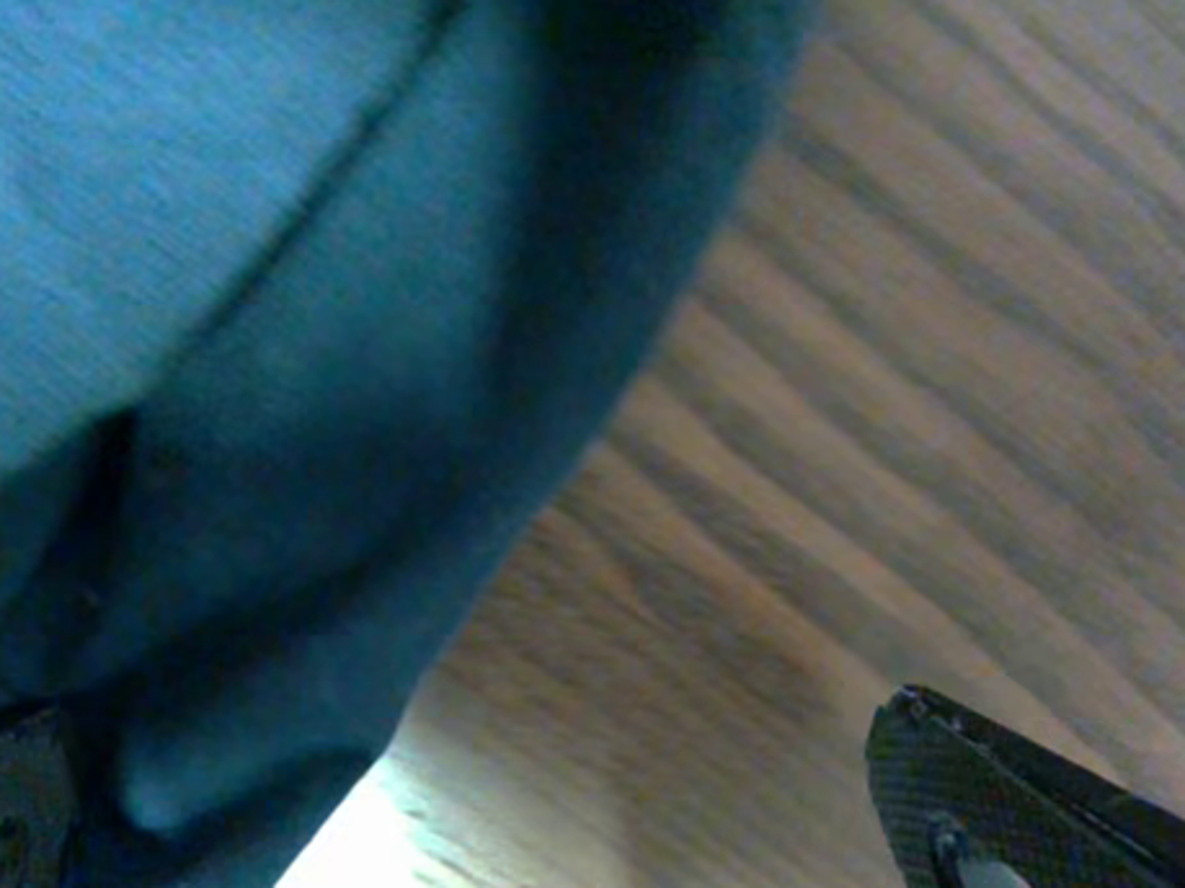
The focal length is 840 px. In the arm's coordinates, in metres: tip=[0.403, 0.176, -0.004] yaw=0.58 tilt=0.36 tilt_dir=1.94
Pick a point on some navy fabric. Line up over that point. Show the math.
Navy fabric: at (171, 269)
Going straight down, the gripper lands at: (464, 701)
Gap right in the image ≈ -0.033 m
Gap up in the image ≈ 0.052 m
Image right, in the arm's axes = (cos(yaw), sin(yaw)) = (cos(0.58), sin(0.58)) = (0.836, 0.548)
Image up, in the arm's axes = (-sin(yaw), cos(yaw)) = (-0.548, 0.836)
Move = gap right × image right + gap up × image up = -0.033 × (0.836, 0.548) + 0.052 × (-0.548, 0.836) = (-0.056, 0.025) m
Goal = tip + move = (0.403, 0.176) + (-0.056, 0.025) = (0.347, 0.201) m
Distance to move = √((-0.056)² + 0.025²) = 0.061 m
Lined up to begin with (within 0.02 m)? 0.061 ≥ 0.02, so no
